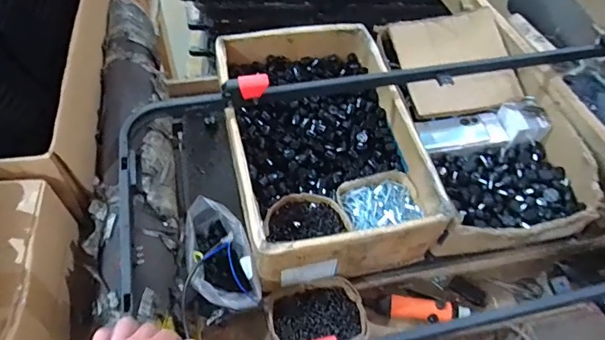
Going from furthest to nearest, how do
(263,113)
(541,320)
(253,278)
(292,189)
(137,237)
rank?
(541,320)
(263,113)
(292,189)
(253,278)
(137,237)

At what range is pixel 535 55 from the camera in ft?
3.208

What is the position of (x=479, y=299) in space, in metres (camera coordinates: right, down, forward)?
(0.356, 0.261, 0.906)

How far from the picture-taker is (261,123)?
987 millimetres

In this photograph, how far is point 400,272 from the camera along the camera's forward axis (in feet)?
3.030

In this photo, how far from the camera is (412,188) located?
3.018 feet

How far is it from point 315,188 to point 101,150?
1.340ft

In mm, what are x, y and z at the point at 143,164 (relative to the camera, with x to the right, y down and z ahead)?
(-270, -9, 766)

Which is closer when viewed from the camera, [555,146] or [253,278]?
[253,278]

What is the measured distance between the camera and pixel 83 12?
870 millimetres

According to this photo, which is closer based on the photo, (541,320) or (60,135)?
(60,135)

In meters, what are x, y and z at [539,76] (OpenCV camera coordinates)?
(0.543, -0.214, 1.033)

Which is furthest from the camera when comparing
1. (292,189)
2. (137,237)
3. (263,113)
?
(263,113)

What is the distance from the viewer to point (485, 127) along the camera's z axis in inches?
40.90

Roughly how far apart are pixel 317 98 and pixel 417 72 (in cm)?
22.3

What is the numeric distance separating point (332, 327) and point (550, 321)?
3.675 ft

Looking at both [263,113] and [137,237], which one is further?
[263,113]

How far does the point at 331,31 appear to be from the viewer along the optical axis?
1.067 meters

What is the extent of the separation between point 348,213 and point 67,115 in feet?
1.727

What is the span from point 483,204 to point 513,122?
223mm

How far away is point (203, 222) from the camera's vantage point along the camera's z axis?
2.923 ft

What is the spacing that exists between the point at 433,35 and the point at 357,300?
0.671 m

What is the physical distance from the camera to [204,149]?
1043 mm
